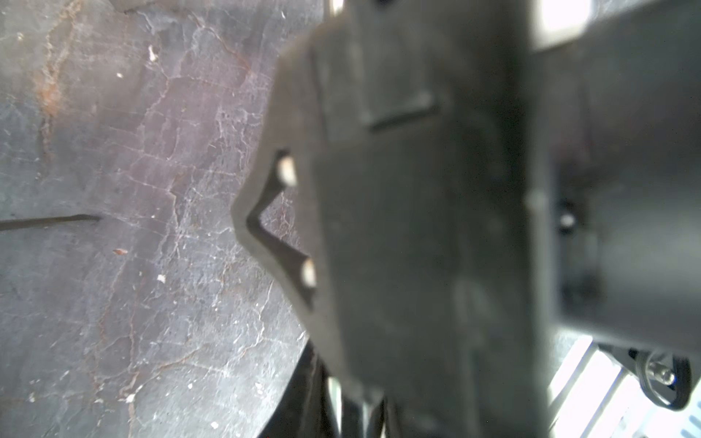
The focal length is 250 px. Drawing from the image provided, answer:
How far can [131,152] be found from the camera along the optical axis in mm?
131

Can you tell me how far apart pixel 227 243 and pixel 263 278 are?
0.089ft

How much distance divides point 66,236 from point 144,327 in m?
0.06

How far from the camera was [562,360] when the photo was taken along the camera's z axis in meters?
0.16

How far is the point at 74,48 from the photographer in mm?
127

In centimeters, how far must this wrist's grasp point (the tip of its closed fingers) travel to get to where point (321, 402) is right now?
3.4

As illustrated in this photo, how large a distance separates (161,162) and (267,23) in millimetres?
92

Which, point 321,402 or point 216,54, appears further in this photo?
point 216,54

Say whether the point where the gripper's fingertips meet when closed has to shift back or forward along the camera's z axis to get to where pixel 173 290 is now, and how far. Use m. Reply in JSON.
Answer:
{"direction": "forward", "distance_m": 0.040}

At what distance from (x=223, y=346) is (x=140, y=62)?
0.15 m

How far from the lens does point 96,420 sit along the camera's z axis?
133mm

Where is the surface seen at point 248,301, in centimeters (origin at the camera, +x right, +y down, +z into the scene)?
(-5.9, 4.7, 14.0)

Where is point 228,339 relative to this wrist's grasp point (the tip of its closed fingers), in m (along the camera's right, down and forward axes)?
(-0.071, 0.017, 0.044)

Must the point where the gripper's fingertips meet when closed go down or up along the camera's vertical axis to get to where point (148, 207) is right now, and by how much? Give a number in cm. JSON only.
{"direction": "up", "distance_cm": 5.4}

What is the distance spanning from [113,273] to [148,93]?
0.09m

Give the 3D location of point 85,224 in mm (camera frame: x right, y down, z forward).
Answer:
(-142, 6, 130)

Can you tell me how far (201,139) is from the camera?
0.442 feet

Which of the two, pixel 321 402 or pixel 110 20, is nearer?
pixel 321 402

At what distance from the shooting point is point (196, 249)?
13.6 cm

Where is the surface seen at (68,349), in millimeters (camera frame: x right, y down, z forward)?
(-152, 68, 131)

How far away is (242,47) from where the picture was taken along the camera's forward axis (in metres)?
0.14

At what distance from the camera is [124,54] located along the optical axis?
0.13 meters

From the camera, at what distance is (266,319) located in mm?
141

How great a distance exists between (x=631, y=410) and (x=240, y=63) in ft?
1.08
